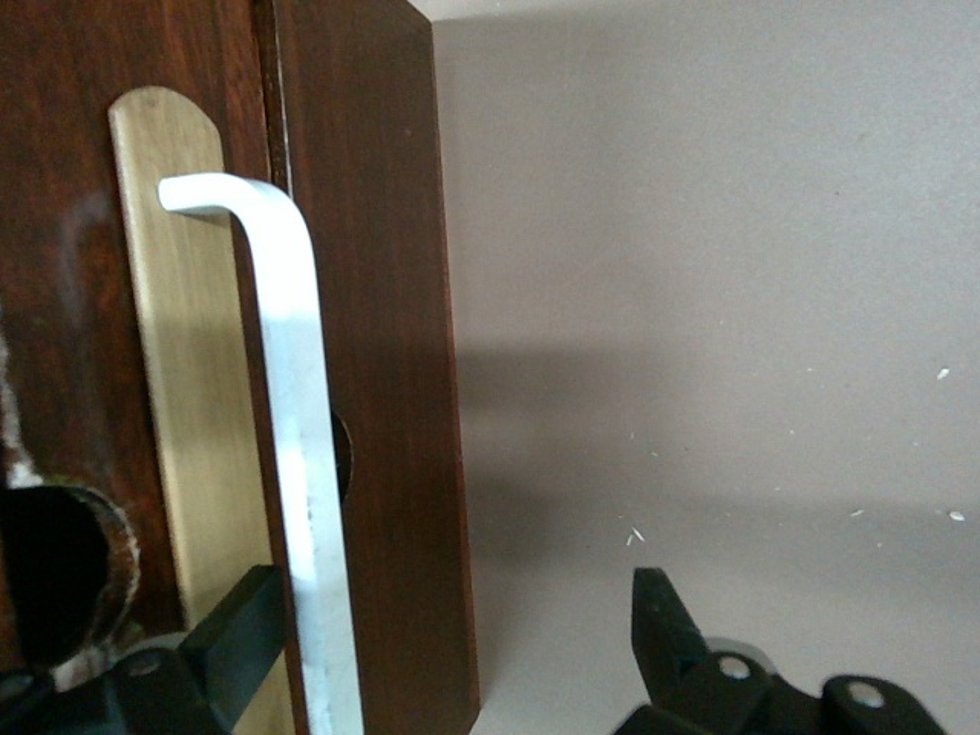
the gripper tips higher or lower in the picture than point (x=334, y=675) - higher
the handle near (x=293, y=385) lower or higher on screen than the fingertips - higher
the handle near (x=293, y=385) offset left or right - 3.4 cm to the left
